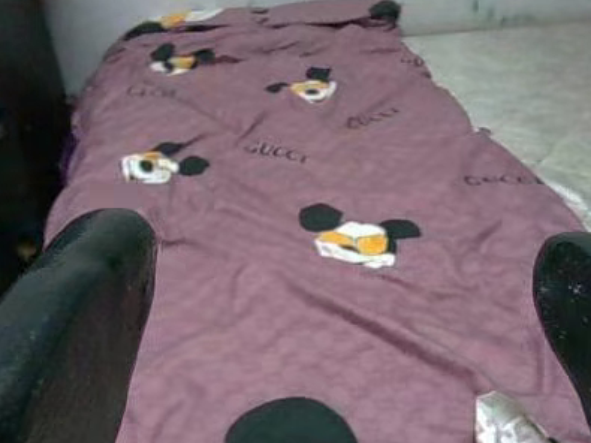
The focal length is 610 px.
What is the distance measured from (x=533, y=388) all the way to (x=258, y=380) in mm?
226

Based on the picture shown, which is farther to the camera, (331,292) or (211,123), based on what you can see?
(211,123)

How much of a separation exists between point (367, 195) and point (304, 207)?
8.2 cm

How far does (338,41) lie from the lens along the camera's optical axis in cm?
121.5

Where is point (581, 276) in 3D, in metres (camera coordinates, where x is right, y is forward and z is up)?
(0.041, 0.087, -0.008)

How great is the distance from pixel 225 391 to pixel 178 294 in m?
0.14

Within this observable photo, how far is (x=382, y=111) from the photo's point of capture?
0.97 m

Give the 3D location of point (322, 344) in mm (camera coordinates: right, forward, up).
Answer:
(24, 554, -111)

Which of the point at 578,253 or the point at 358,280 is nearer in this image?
the point at 578,253

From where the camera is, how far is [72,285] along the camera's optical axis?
73 mm

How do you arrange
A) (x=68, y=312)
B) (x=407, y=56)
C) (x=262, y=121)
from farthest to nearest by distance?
(x=407, y=56)
(x=262, y=121)
(x=68, y=312)

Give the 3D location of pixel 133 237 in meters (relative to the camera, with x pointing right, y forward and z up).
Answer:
(-0.024, 0.093, -0.002)

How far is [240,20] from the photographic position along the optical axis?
126.2 centimetres

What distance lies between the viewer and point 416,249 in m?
0.67

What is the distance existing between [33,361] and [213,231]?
2.170ft

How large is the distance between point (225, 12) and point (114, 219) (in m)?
1.27

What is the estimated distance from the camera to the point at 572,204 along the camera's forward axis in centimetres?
76.5

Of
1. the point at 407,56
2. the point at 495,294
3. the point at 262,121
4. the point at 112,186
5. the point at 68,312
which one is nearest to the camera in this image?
the point at 68,312

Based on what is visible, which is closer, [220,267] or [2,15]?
[220,267]

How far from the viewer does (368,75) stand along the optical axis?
108.1 cm

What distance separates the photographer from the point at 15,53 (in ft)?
3.50

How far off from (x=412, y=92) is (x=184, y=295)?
57.7cm

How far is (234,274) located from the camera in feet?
2.13
